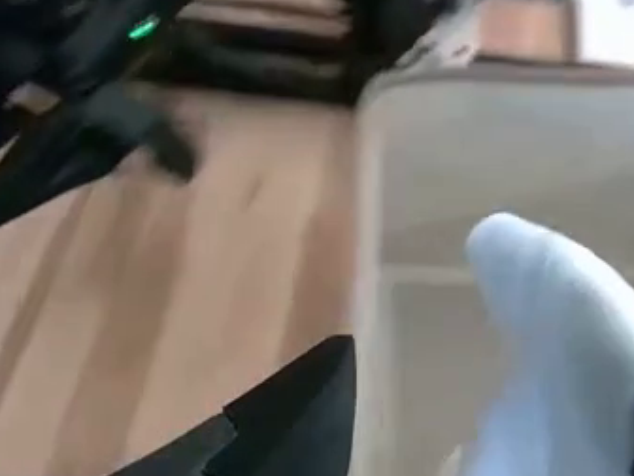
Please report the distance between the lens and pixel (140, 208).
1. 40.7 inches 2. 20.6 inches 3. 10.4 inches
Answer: 2.
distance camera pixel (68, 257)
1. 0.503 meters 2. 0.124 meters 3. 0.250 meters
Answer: 1.
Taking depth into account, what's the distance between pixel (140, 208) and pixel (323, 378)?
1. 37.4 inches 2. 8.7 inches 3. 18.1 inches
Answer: 3.
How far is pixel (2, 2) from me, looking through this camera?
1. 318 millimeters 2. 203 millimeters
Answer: 1.
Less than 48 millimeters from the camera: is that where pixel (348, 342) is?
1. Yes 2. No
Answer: 2.
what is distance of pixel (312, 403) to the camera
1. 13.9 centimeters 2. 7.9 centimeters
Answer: 2.
